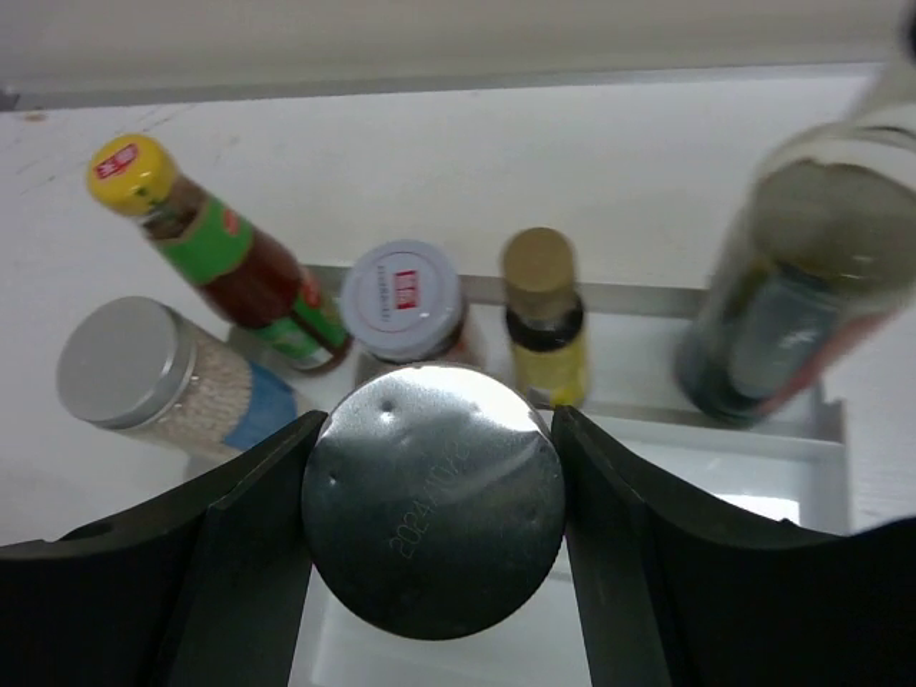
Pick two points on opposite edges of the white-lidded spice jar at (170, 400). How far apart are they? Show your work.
Actual size: about 5.3 cm
Opposite edges: (146, 440), (211, 337)
Size in pixels = sqrt((211 - 146)^2 + (440 - 337)^2) = 122 px
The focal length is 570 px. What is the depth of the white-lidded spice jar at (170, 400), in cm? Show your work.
Distance = focal length * actual size / size in pixels = 570 * 5.3 / 122 = 24.8 cm
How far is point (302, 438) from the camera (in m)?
0.121
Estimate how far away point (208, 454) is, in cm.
28.2
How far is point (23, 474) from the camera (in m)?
0.403
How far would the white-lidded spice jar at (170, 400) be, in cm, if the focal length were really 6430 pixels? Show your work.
Distance = focal length * actual size / size in pixels = 6430 * 5.3 / 122 = 279.3 cm
